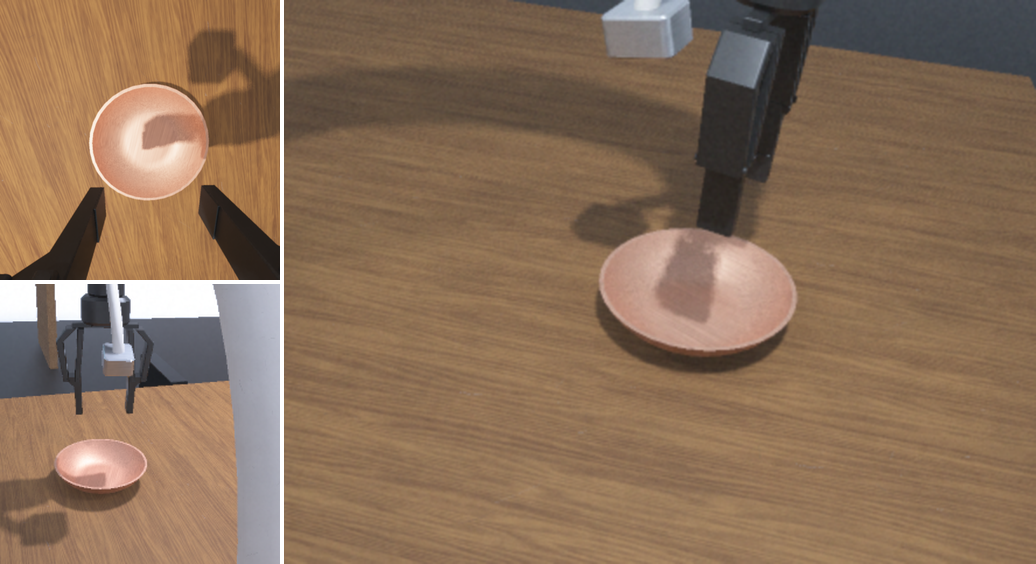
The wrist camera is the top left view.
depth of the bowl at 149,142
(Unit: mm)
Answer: 189mm
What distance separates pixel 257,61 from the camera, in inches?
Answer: 6.9in
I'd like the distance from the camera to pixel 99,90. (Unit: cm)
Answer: 17.9cm
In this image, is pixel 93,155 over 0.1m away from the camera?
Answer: yes
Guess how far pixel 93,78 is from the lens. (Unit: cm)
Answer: 17.6cm
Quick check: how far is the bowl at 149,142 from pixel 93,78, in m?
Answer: 0.106m
